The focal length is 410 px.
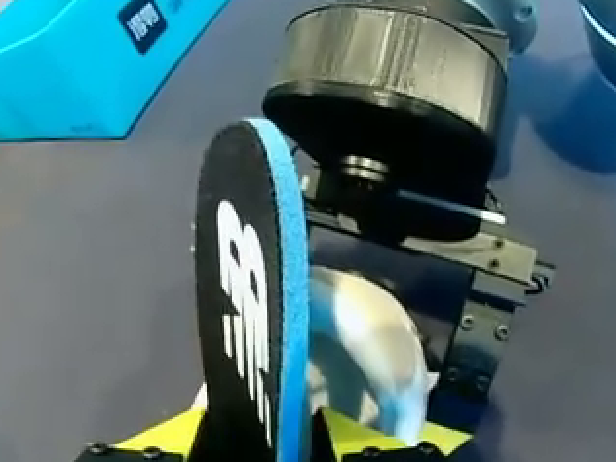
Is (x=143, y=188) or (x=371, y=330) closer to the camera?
(x=371, y=330)

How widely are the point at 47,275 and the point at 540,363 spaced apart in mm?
369

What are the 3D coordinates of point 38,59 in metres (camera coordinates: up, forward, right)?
(0.155, 0.280, -0.229)

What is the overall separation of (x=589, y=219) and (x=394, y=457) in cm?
22.8

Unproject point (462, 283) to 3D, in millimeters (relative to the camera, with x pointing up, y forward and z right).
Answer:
(-30, 227, 91)

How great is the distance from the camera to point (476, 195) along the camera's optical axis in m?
0.133

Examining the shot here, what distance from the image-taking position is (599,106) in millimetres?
271

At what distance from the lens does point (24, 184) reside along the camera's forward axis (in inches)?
15.04

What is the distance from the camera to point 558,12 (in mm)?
345

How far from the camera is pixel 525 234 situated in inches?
9.20

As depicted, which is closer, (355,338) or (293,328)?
(293,328)

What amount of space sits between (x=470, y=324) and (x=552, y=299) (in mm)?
110

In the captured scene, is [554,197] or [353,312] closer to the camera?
[353,312]

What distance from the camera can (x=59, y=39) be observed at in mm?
270

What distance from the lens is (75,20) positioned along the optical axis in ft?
0.916

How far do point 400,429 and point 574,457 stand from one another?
0.136 meters

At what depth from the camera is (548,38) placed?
12.79 inches

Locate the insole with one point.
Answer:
(250, 363)
